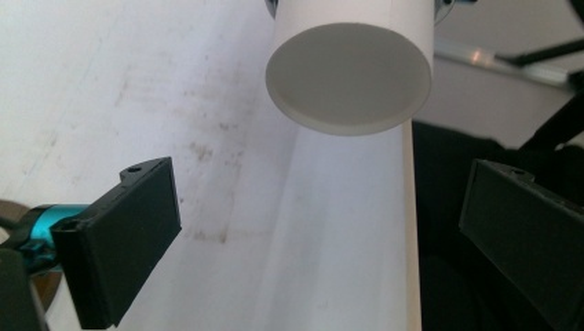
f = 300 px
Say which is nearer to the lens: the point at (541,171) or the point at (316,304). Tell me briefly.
The point at (316,304) is closest.
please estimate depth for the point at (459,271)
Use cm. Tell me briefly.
I'd say 34.8 cm.
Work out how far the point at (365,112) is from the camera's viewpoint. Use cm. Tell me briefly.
Somewhere near 16.3 cm.
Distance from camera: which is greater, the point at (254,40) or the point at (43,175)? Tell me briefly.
The point at (254,40) is deeper.
